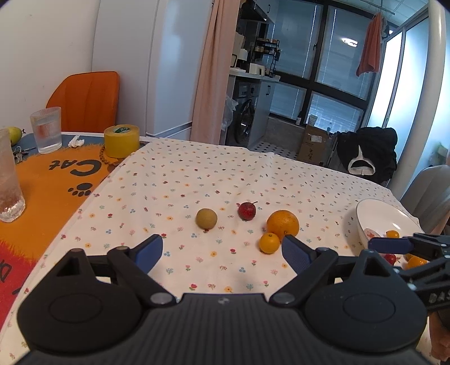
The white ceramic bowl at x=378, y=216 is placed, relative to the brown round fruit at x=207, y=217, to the right in this shot.
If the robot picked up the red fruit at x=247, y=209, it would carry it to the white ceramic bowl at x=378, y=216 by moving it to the right in the frame.
